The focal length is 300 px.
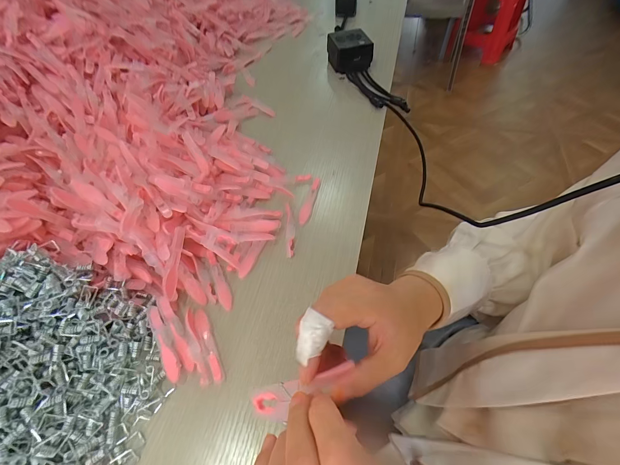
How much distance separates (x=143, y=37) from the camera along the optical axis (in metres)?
0.559

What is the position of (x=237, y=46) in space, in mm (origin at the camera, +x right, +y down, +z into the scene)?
(-169, -431, 690)

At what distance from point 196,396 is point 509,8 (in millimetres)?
2288

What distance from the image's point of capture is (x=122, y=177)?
355 mm

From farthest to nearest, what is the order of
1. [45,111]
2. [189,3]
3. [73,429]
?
[189,3] → [45,111] → [73,429]

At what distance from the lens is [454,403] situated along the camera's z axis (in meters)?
0.263

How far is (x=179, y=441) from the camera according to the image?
0.255m

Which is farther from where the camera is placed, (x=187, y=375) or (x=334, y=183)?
(x=334, y=183)

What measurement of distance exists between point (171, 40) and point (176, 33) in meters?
0.070

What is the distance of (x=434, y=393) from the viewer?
30.3cm

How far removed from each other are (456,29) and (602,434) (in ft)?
6.652

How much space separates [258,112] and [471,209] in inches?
46.32

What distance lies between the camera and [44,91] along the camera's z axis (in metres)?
0.459

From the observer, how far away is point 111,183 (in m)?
0.345

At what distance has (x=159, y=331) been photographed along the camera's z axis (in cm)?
29.7

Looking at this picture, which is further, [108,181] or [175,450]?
[108,181]

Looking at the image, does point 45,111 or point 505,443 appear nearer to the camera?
point 505,443

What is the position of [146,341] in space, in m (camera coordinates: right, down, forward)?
(-0.164, 0.109, 0.299)

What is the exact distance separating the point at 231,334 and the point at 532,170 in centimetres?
162.8

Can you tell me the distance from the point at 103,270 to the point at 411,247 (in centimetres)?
112.1

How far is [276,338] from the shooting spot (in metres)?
0.301

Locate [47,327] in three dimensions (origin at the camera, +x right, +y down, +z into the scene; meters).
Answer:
(-0.243, 0.088, 0.276)

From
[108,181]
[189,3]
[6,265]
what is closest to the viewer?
[6,265]
